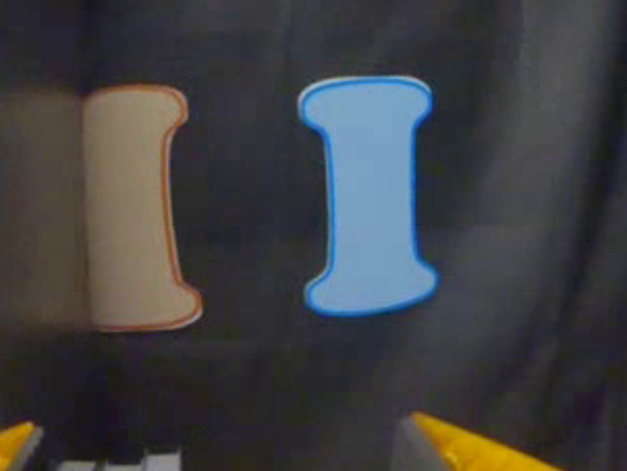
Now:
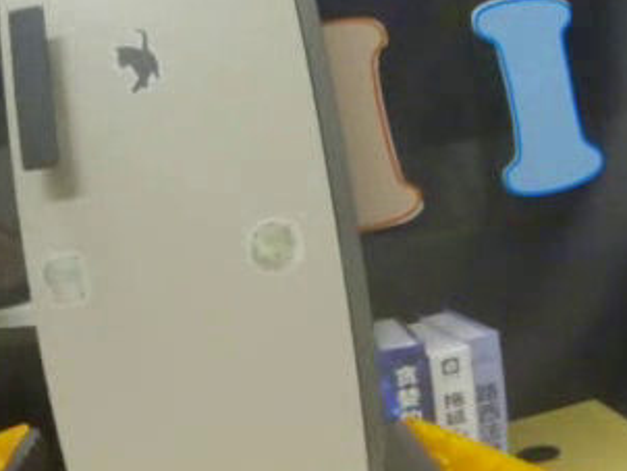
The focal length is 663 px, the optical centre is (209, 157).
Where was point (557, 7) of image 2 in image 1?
[416, 94]
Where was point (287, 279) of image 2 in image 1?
out of view
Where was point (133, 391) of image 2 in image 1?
out of view
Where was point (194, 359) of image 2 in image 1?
out of view
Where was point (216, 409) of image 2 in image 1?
out of view
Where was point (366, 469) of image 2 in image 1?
out of view
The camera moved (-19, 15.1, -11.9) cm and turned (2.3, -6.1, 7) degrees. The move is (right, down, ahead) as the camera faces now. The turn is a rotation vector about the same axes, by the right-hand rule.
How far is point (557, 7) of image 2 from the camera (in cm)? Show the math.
Match in image 1: (416, 94)
Lens distortion: too large to triangulate
Depth by eye ≈ 82.9 cm
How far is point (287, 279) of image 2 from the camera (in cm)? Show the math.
Match in image 1: out of view, so can't triangulate
Depth by eye ≈ 49.4 cm
